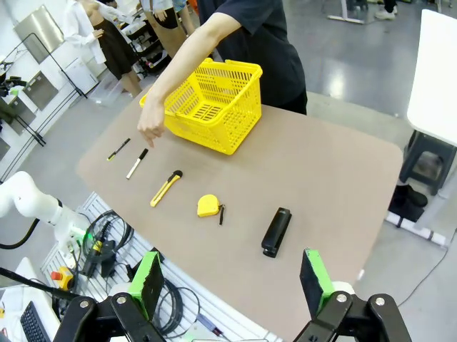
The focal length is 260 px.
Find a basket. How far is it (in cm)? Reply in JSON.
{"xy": [218, 92], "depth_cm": 89.7}
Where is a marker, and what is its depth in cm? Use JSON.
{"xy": [137, 163], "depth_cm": 92.3}
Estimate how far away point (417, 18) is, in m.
2.393
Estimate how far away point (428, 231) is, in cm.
117.4
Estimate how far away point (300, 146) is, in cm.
74.2
